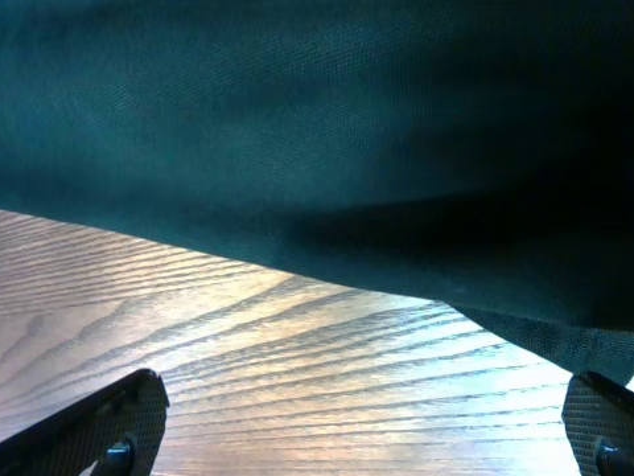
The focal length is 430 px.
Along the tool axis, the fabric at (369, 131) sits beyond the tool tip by 2 inches.
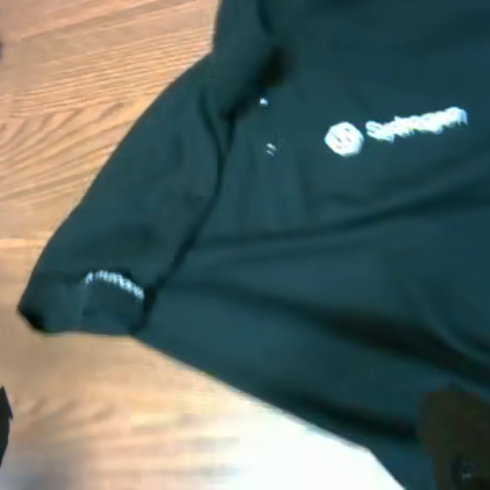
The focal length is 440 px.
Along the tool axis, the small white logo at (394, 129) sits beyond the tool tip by 10 inches.
